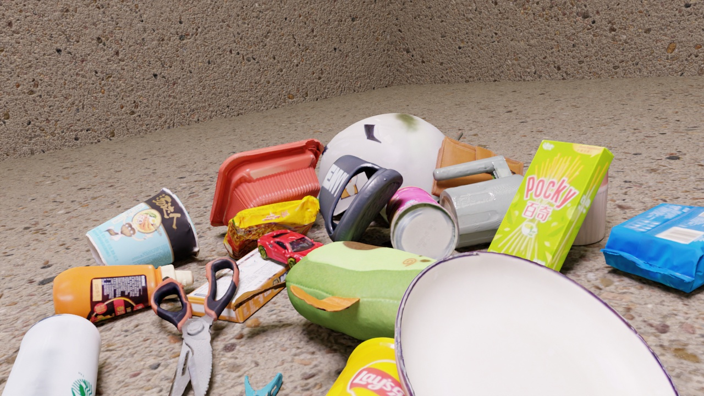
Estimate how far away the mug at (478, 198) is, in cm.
67.3
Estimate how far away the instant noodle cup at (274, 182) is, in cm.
76.8
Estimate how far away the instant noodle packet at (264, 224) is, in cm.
71.2
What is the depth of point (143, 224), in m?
0.64
